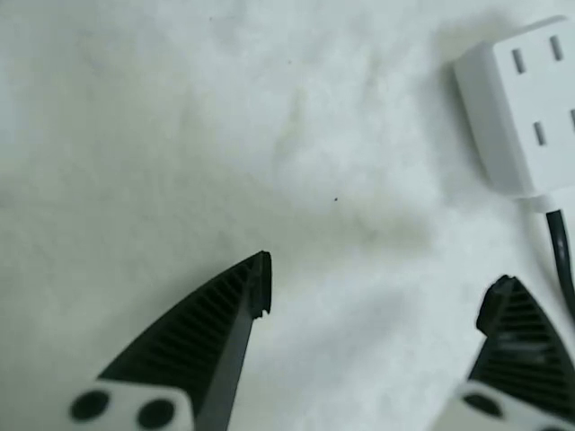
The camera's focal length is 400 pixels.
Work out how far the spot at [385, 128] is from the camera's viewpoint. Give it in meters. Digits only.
0.141
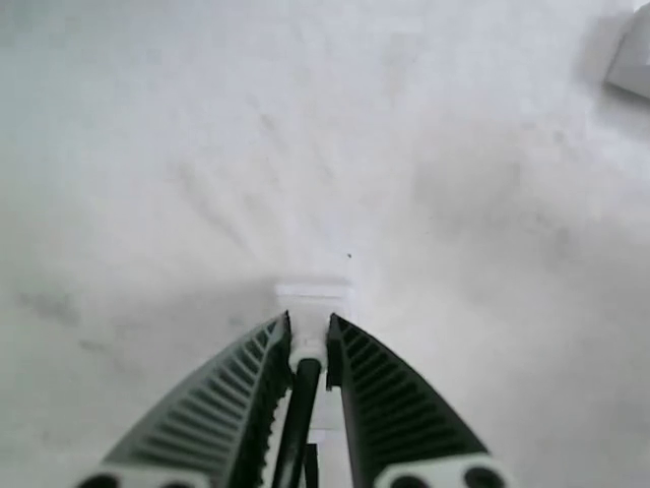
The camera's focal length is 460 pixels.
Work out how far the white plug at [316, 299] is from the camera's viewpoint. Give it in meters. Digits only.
0.168
